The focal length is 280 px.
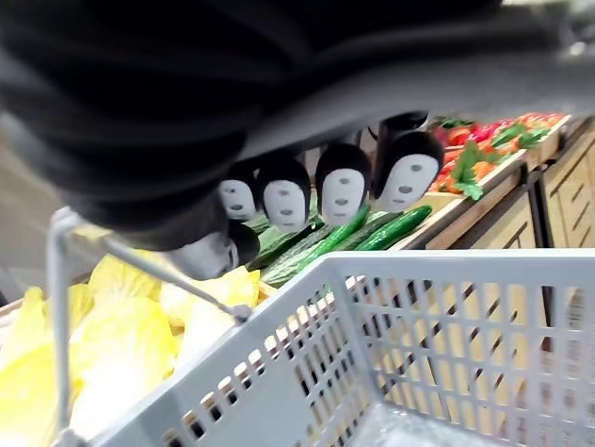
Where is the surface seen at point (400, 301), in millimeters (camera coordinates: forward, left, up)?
(252, -91, -69)

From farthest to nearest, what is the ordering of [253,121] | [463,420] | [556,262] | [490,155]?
[490,155] > [463,420] > [556,262] > [253,121]

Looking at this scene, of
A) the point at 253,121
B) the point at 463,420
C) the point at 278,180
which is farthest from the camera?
the point at 463,420

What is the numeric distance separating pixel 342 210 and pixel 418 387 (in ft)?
0.84

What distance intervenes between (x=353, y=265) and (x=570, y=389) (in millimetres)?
168

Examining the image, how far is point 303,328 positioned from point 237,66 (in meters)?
0.24

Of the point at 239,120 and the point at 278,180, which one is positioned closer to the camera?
the point at 239,120

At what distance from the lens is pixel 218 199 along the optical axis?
8.5 cm

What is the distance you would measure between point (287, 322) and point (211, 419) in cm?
9.0

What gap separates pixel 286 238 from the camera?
55.7cm

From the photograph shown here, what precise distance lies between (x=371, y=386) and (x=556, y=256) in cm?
21.6

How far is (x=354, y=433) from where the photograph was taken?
0.28 metres

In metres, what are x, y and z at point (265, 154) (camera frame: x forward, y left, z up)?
(0.086, 0.010, 0.021)

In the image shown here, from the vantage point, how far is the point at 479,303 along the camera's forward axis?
211mm

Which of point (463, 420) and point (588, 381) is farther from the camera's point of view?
point (463, 420)

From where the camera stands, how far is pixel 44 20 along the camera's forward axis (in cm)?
3.7

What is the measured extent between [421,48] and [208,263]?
78 millimetres

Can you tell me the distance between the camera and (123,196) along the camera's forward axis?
61 millimetres

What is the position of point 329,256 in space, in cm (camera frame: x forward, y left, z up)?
(28.1, -3.2, -3.3)

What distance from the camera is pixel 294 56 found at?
0.178ft

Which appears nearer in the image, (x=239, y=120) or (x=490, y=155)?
(x=239, y=120)

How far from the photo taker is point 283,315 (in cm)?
23.9

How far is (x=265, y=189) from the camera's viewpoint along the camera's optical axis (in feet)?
0.29
